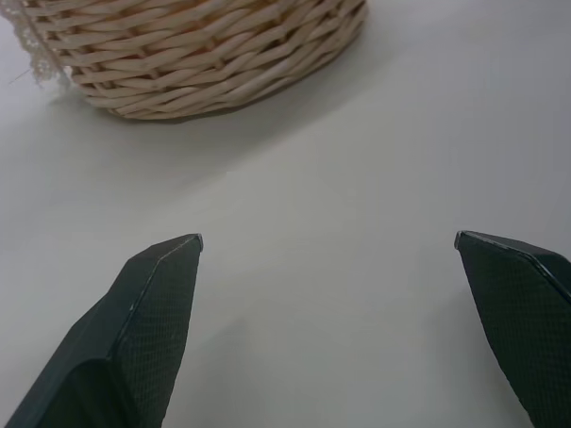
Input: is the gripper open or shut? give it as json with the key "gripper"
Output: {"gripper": "open"}
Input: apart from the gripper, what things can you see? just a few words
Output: wicker basket, bit of lacy trim, whitish surface
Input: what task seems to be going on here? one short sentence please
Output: it's hard to tell, but the gripper may be moving toward or away from the wicker basket.
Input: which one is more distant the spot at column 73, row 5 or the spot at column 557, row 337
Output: The spot at column 73, row 5 is the farther one.
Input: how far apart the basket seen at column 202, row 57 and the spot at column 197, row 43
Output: Around 0.6 cm.
